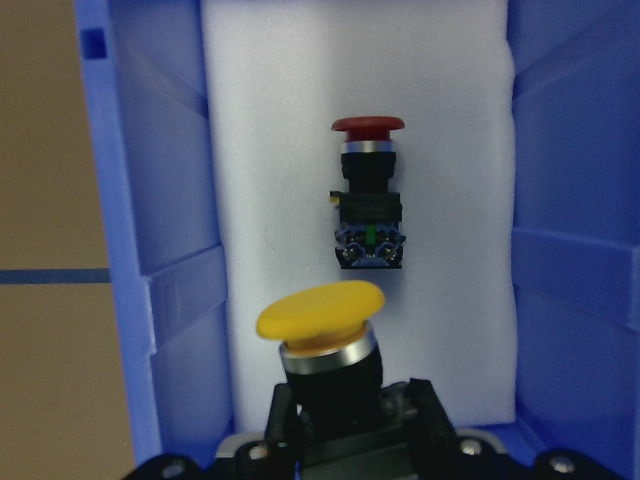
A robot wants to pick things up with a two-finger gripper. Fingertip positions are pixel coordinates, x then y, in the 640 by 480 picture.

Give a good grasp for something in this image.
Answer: [[311, 195], [416, 194]]

